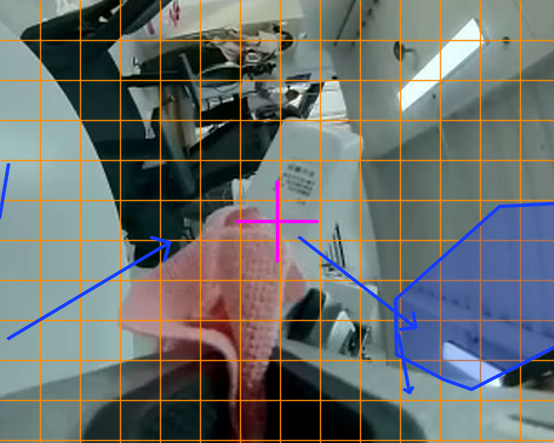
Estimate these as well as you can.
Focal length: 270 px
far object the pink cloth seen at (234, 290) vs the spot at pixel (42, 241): The spot at pixel (42, 241)
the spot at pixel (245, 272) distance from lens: 9.6 cm
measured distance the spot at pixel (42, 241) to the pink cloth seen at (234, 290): 24.1 cm
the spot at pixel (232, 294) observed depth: 9.6 cm
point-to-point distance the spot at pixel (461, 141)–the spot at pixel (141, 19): 302.1 cm
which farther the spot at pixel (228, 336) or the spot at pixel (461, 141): The spot at pixel (461, 141)
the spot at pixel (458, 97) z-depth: 224.4 cm
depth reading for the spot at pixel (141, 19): 50.1 cm
